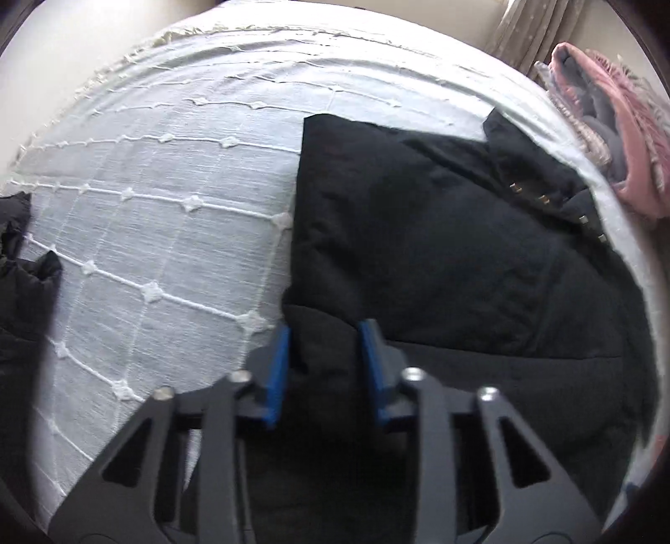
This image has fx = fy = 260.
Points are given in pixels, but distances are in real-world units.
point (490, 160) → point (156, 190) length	0.30 m.
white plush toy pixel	No white plush toy in this image.
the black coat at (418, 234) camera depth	0.15 m.
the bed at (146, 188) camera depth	0.17 m.
